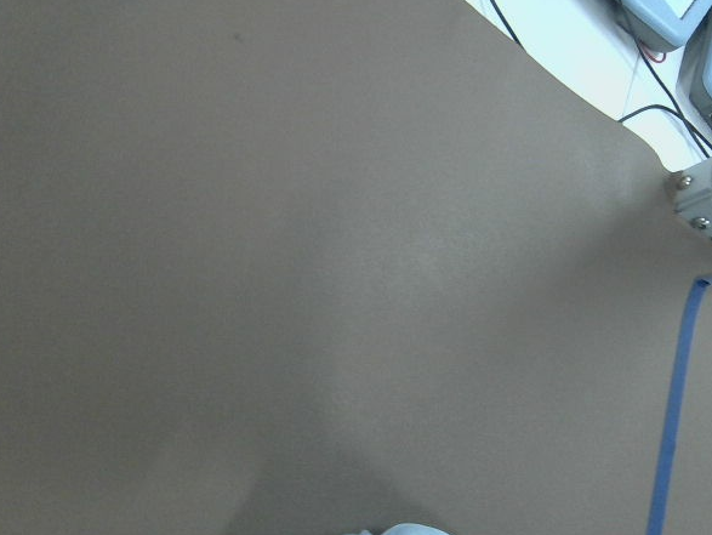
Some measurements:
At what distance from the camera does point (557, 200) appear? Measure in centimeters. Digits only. 30
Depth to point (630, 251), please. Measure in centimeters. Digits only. 31
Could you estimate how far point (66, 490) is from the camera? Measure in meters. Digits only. 0.17
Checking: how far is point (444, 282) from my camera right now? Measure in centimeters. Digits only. 25
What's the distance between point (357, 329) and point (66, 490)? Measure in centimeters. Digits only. 11
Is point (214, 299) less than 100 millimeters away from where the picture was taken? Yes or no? no
